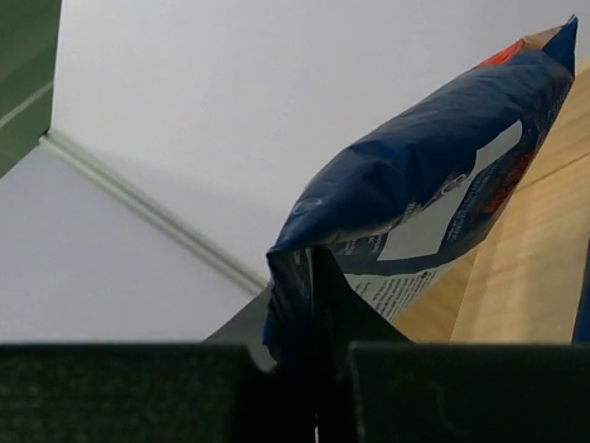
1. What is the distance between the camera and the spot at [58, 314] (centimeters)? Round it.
approximately 82 cm
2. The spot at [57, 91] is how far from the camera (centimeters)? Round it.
approximately 83 cm
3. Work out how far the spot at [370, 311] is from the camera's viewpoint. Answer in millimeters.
approximately 96 mm
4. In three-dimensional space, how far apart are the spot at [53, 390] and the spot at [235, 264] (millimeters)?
approximately 936 mm
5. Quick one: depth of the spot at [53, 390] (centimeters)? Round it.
approximately 3 cm
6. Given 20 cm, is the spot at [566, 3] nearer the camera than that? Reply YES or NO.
NO
